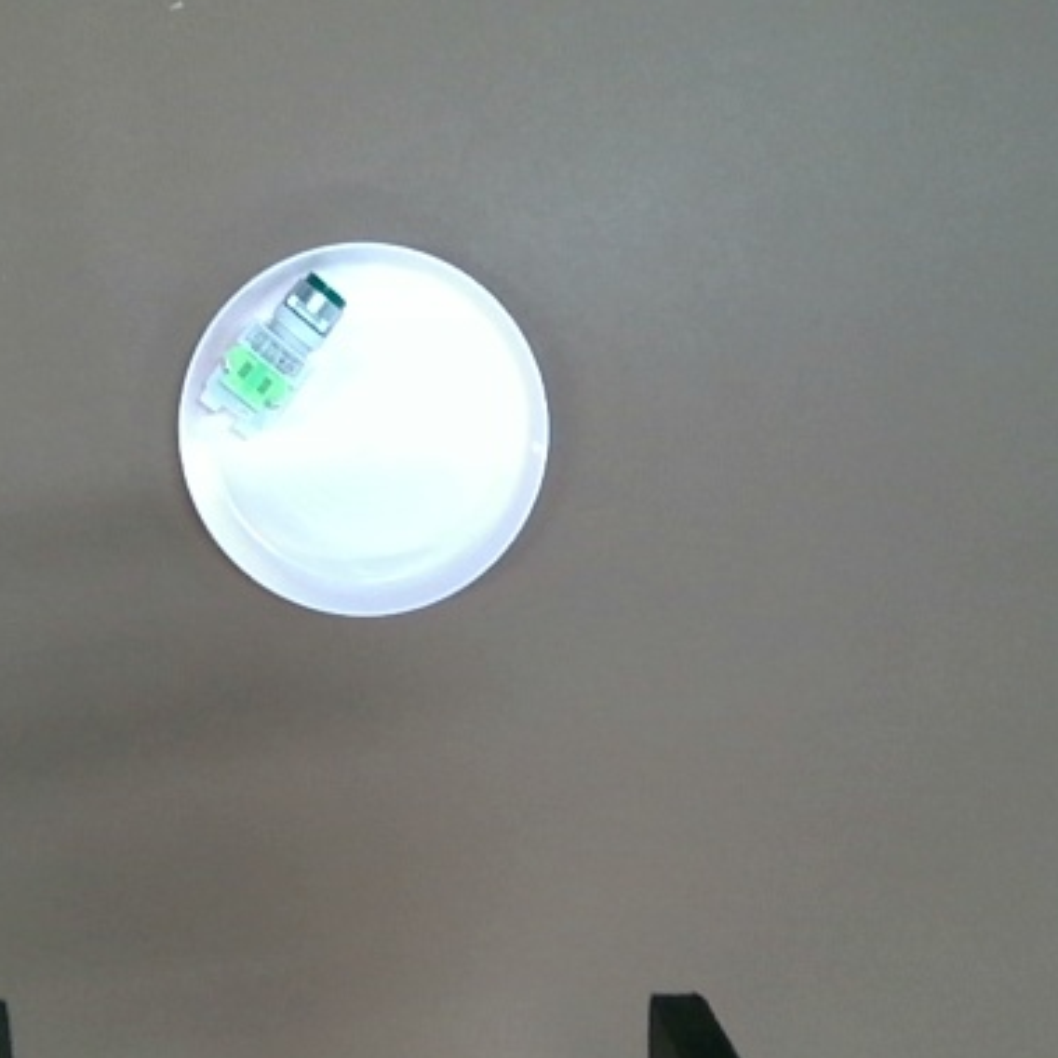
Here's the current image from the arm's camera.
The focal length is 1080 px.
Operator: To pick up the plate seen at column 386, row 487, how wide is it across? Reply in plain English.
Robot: Looks like 18.4cm.
